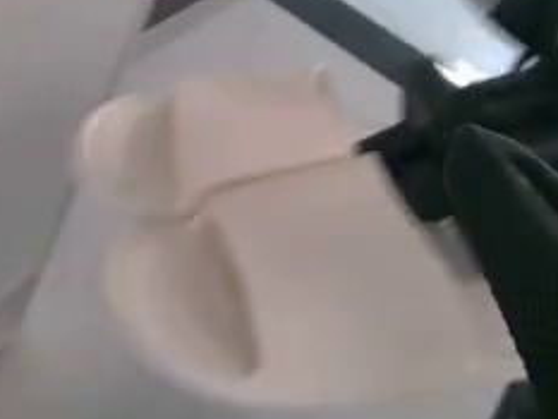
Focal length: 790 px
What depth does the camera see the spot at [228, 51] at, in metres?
The camera is 1.785 metres from the spot at [228, 51].
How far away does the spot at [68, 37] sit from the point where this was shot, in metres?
It's roughly 0.534 metres from the lens.
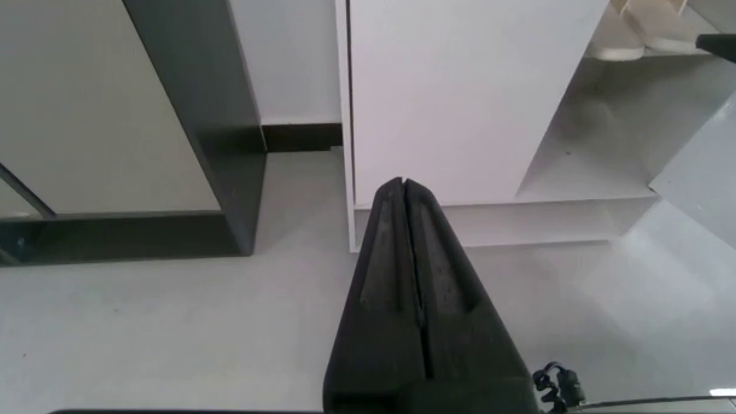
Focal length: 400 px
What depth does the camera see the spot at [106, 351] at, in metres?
The camera is 0.593 metres from the spot at [106, 351].
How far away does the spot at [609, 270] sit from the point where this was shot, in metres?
It's roughly 0.682 metres from the lens.
